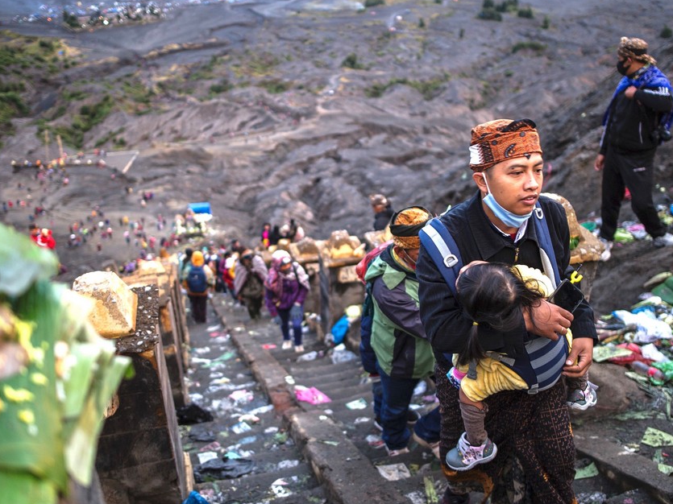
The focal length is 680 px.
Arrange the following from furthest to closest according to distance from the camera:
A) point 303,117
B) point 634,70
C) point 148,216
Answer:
1. point 303,117
2. point 148,216
3. point 634,70

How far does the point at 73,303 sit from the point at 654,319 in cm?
480

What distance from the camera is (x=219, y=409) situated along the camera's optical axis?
630 cm

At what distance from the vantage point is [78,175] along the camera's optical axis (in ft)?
116

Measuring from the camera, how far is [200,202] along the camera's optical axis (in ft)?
113

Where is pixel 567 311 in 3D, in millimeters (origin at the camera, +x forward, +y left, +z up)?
(2520, -857, -222)

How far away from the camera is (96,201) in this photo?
109 ft

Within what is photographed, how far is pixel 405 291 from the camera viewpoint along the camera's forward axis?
12.9ft

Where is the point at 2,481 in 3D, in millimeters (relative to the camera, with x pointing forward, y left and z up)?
(1119, 538, -370)

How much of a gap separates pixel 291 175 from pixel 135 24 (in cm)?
2629

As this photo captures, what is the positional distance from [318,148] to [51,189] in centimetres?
1430

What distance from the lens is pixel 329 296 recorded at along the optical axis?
782 centimetres

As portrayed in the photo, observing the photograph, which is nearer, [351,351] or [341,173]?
[351,351]

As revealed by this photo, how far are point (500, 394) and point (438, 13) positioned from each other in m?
63.6

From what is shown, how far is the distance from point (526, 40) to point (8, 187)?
41.4 metres

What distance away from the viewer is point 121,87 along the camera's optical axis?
47262 millimetres

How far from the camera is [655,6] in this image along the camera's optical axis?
186 feet

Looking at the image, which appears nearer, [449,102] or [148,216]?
[148,216]

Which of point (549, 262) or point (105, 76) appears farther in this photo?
point (105, 76)

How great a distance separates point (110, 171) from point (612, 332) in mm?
34965

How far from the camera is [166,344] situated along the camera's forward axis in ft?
17.9

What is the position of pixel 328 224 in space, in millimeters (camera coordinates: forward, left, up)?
(30114, 351, 1236)

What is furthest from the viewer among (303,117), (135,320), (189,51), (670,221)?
(189,51)
